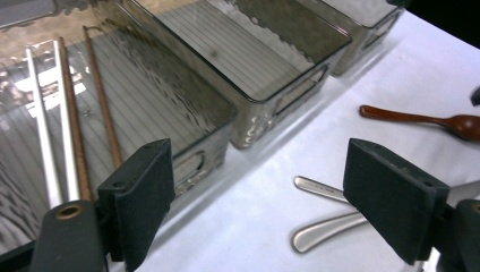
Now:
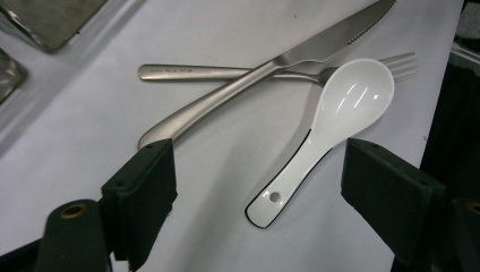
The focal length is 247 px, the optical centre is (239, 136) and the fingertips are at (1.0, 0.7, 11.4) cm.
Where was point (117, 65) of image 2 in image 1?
[280, 170]
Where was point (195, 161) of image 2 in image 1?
[329, 264]
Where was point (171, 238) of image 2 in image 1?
out of view
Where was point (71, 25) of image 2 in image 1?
[255, 134]
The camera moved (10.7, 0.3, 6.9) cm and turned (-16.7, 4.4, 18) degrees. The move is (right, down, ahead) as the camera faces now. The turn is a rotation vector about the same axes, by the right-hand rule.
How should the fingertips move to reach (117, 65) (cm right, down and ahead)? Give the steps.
Same point in image 1: (280, 170)
Lens distortion: small
Corrected for the turn = (280, 170) rotated by (16.7, -4.4, -18) degrees = (258, 87)
Shift in x = 258 - 117 = 141 px
Pixels from centre = 258 - 239 = 19 px
Depth = (focal length × move right - pixels from centre × move ahead) / shift = (247 × 10.7 - 19 × 6.9) / 141 = (2642.9 - 131.1) / 141 = 2511.8 / 141 = 17.8 cm
Right of the camera = (x - centre x) × depth / focal length = (117 - 239) × 17.8 / 247 = -8.8 cm
Down from the camera = (y - centre y) × depth / focal length = (65 - 136) × 17.8 / 247 = -5.1 cm
From the fingertips = (right, down, depth) - fingertips = (-8.8, -5.1, 17.8) - (1.0, 0.7, 11.4) = (-9.8, -5.8, 6.4) cm
Is that point where the fingertips would close? no
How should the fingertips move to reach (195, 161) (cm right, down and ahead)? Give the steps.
Same point in image 1: (329, 264)
Lens distortion: small
Corrected for the turn = (329, 264) rotated by (16.7, -4.4, -18) degrees = (323, 155)
Shift in x = 323 - 195 = 128 px
Pixels from centre = 323 - 239 = 84 px
Depth = (focal length × move right - pixels from centre × move ahead) / shift = (247 × 10.7 - 84 × 6.9) / 128 = (2642.9 - 579.6) / 128 = 2063.3 / 128 = 16.1 cm
Right of the camera = (x - centre x) × depth / focal length = (195 - 239) × 16.1 / 247 = -2.9 cm
Down from the camera = (y - centre y) × depth / focal length = (161 - 136) × 16.1 / 247 = 1.6 cm
From the fingertips = (right, down, depth) - fingertips = (-2.9, 1.6, 16.1) - (1.0, 0.7, 11.4) = (-3.9, 0.9, 4.7) cm
Is that point where the fingertips would close? no
